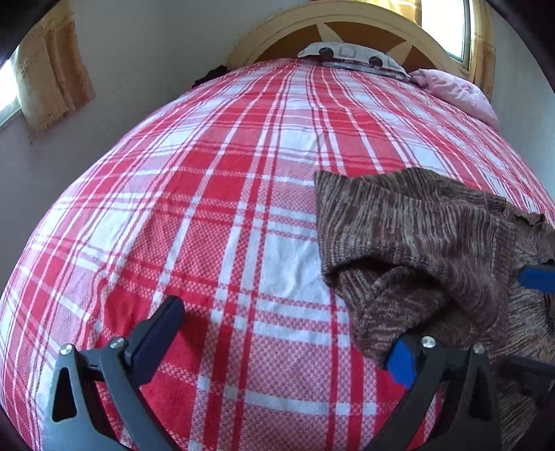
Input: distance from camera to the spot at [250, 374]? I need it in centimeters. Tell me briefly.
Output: Seen from the camera, the spot at [250, 374] lies at a depth of 8.7 centimeters.
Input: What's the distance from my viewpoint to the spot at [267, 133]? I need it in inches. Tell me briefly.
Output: The distance between the lens and the spot at [267, 133] is 9.2 inches.
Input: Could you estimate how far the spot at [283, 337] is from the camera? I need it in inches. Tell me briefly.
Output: The spot at [283, 337] lies at roughly 3.9 inches from the camera.
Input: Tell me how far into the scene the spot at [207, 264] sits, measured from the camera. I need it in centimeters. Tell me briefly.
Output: The spot at [207, 264] is at a depth of 12.8 centimeters.
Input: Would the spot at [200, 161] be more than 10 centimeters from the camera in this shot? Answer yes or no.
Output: Yes.
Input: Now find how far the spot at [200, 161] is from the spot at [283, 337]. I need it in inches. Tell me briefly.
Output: Measured point to point, the spot at [283, 337] and the spot at [200, 161] are 7.1 inches apart.
